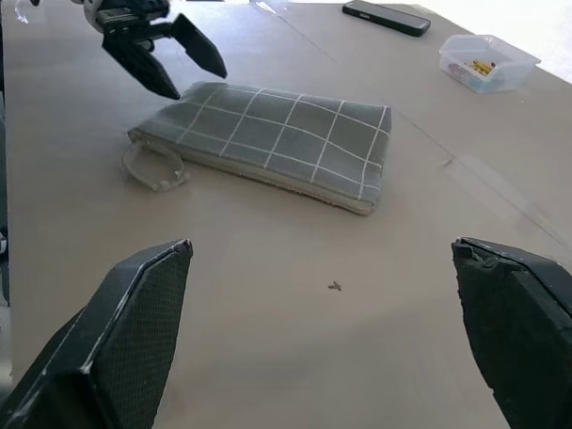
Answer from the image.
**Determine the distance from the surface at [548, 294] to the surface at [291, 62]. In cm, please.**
They're about 51.2 centimetres apart.

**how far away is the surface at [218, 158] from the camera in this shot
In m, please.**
About 0.324 metres from the camera.

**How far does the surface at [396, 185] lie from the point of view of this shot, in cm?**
Around 34.7 centimetres.

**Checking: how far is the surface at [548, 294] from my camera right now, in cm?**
Its depth is about 6.6 centimetres.

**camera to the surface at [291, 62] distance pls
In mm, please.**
Depth: 522 millimetres.

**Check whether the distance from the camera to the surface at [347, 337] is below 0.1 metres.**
No.

